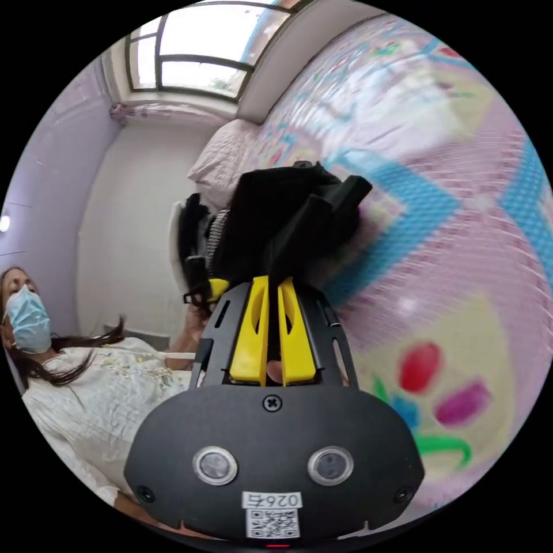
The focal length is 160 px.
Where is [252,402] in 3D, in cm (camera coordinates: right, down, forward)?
(-0.9, 4.1, 4.5)

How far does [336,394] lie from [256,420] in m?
0.03

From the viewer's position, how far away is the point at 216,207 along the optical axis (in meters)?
2.91

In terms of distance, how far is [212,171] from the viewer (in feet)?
7.43

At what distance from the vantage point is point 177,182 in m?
2.43

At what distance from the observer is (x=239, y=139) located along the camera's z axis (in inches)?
85.51

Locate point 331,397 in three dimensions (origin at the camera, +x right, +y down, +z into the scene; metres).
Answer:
(0.018, 0.040, 0.045)

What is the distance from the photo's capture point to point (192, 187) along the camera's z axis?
2.57 m

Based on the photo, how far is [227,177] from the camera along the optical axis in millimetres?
2324

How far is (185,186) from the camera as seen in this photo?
2514 millimetres

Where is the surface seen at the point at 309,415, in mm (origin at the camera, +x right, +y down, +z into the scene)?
(10, 44, 41)

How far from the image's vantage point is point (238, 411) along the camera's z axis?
0.04 metres

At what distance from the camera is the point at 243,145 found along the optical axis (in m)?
2.22
